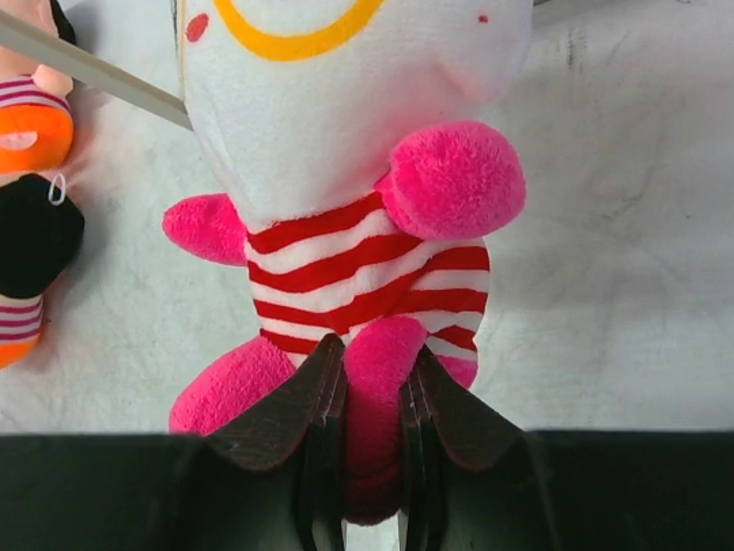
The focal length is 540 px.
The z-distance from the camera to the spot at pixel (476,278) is 138 mm.
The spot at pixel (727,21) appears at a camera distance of 246 mm.
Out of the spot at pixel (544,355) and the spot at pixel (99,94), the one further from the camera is the spot at pixel (99,94).
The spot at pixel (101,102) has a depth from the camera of 487 mm.
